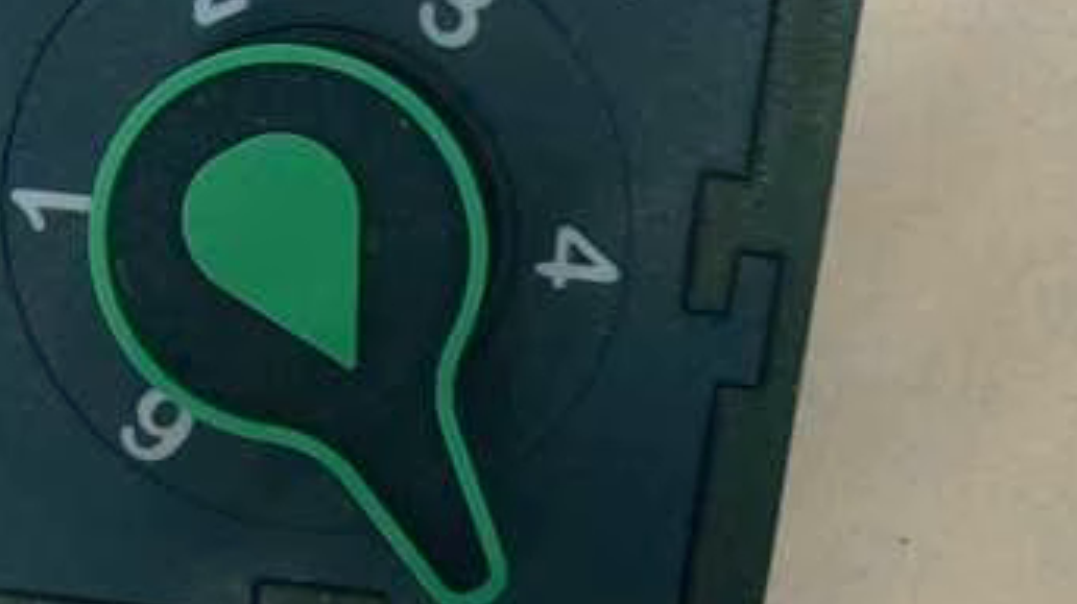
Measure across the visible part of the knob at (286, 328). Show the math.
Physical size ~ 3.8 cm
Opposite edges: (113, 336), (479, 321)
Apparent size = sqrt((479 - 113)**2 + (336 - 321)**2) = 366 px
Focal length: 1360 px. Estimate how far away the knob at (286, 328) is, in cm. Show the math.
Distance from the camera = focal length * physical size / apparent size = 1360 * 3.8 / 366 = 14.1 cm
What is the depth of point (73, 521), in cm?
16.8
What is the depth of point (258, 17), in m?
0.154
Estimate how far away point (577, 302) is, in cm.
16.3
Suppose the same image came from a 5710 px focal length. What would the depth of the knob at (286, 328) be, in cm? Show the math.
Distance from the camera = focal length * physical size / apparent size = 5710 * 3.8 / 366 = 59.3 cm
